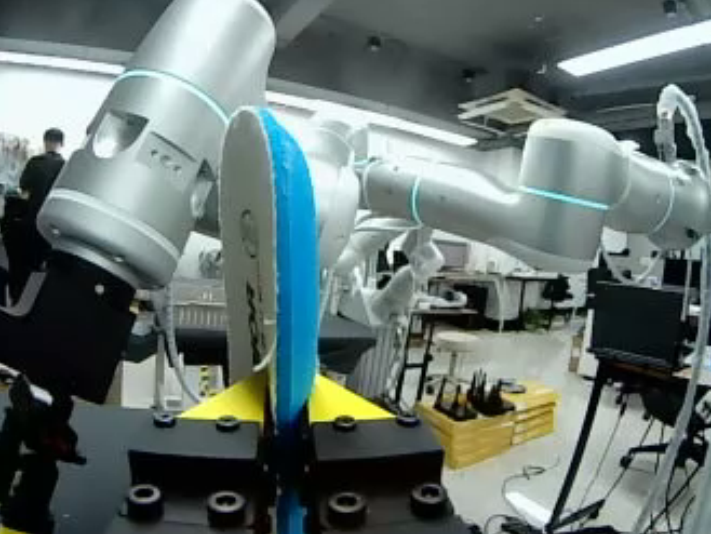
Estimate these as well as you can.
How far off is the spot at pixel (621, 87) from whoever took this picture? A rough figure will do.
4.3 m

Is it more than 2.7 m from the camera to the spot at pixel (461, 500)? Yes or no?
No

What depth would a depth sensor at the camera report for the spot at pixel (349, 68)? A rough figure will do.
4.8 m

Tell me the distance between the spot at pixel (349, 68) and the spot at pixel (65, 494). A rough figure will do.
5.1 m

distance from camera to the spot at pixel (495, 44)? A rough figure will do.
4.5 m

Determine the distance from the spot at pixel (310, 14) to the spot at pixel (495, 44). A rough figure will do.
2.2 m

Which one's further back, the spot at pixel (454, 264) or the spot at pixel (65, 494)?
The spot at pixel (454, 264)

